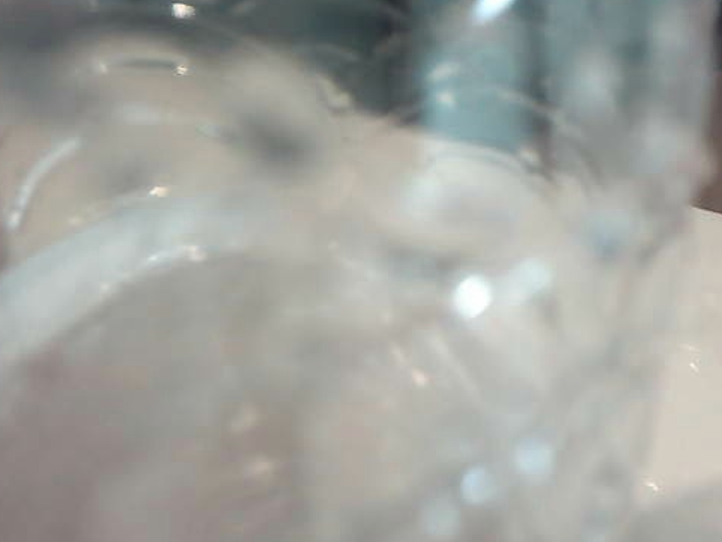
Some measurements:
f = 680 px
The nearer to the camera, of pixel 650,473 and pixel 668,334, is pixel 650,473.
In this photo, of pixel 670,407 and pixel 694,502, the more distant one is pixel 670,407.
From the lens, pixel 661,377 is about 9.8 inches away.
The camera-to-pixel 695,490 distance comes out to 8.2 inches.
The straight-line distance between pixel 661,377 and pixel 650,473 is 1.9 inches.
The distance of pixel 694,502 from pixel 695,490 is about 0.2 inches.
